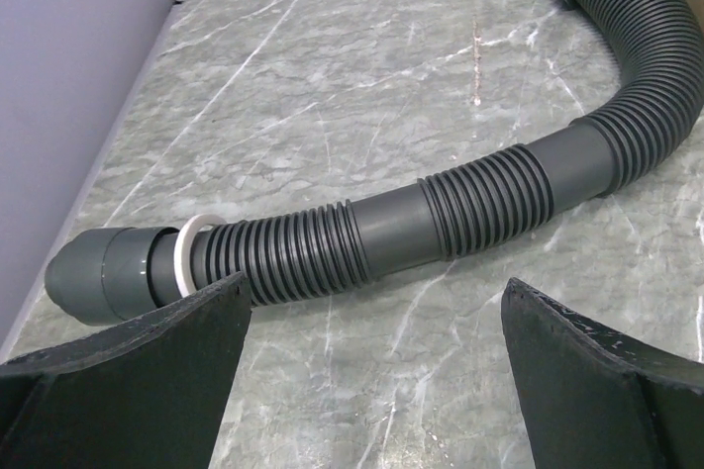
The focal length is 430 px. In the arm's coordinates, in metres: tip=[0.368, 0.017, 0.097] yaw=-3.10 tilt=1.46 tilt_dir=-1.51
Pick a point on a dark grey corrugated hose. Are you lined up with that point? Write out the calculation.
Dark grey corrugated hose: pixel (311, 253)
Going straight down, the gripper lands at: (401, 356)
Gap right in the picture ≈ -0.039 m
Gap up in the picture ≈ 0.039 m
Picture right, in the arm's axes = (cos(yaw), sin(yaw)) = (cos(-3.10), sin(-3.10)) = (-0.999, -0.042)
Picture up, in the arm's axes = (-sin(yaw), cos(yaw)) = (0.042, -0.999)
Move = gap right × picture right + gap up × picture up = -0.039 × (-0.999, -0.042) + 0.039 × (0.042, -0.999) = (0.041, -0.037) m
Target = tip + move = (0.368, 0.017) + (0.041, -0.037) = (0.409, -0.020) m
Distance to move = √(0.041² + (-0.037)²) = 0.055 m
Lined up (within 0.02 m)? 0.055 ≥ 0.02, so no
